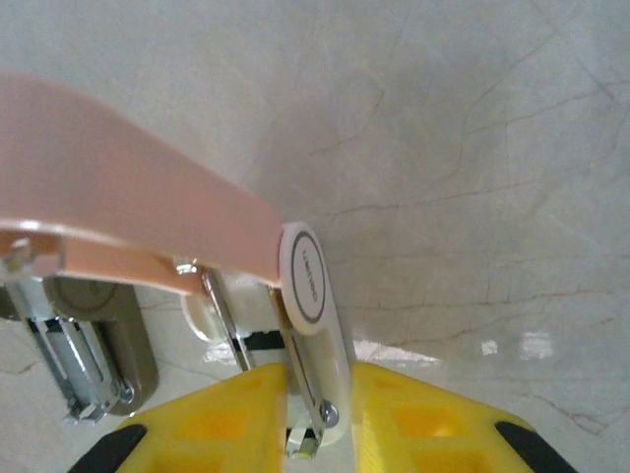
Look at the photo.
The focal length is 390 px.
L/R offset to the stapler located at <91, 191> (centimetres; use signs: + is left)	2.5
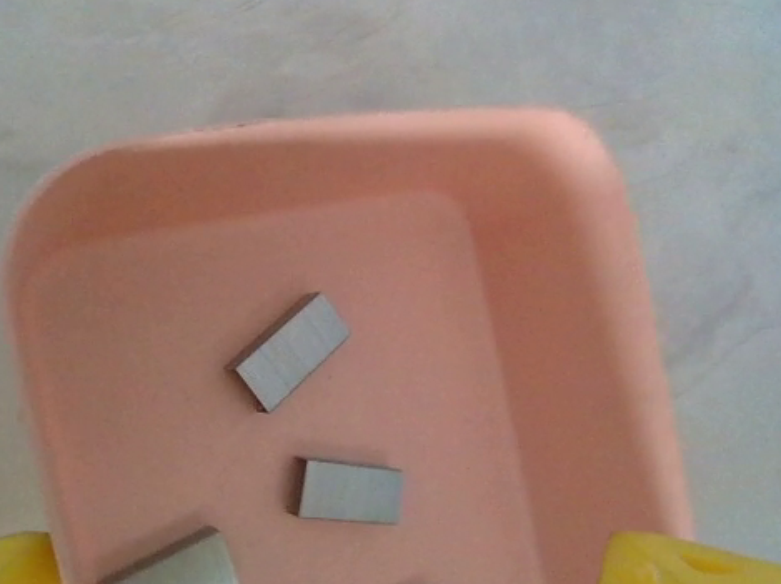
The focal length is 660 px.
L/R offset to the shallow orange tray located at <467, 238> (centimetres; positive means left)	-3.8
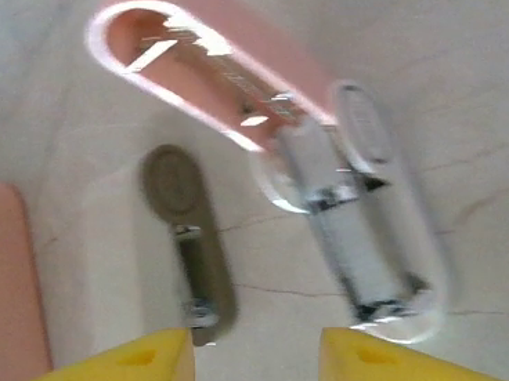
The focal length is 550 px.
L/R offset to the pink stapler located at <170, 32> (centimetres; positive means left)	1.6
